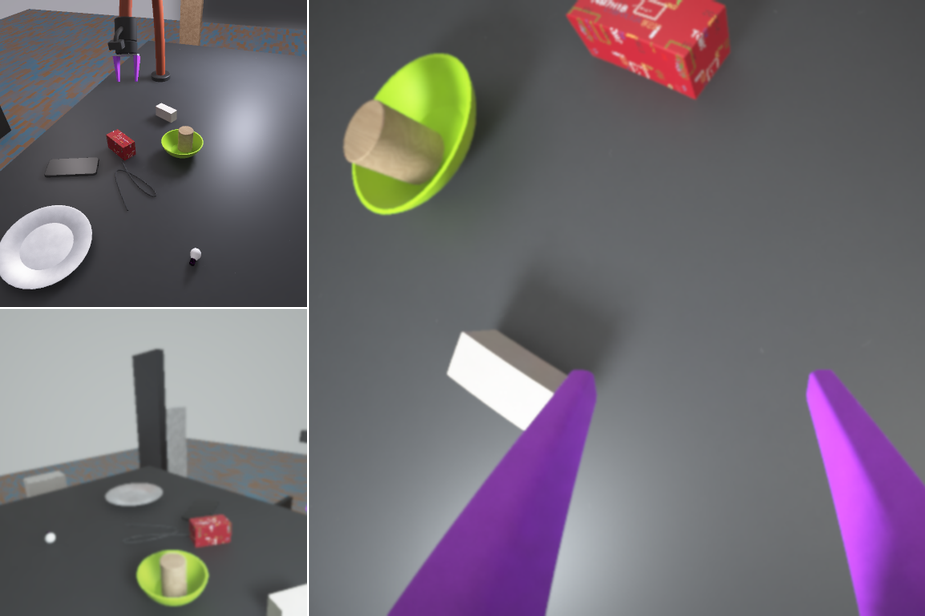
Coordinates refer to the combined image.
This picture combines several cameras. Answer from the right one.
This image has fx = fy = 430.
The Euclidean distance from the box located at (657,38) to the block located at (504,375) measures 214 millimetres.
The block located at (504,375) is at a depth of 249 millimetres.
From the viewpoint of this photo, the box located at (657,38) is 208 millimetres away.
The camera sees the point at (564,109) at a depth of 282 millimetres.
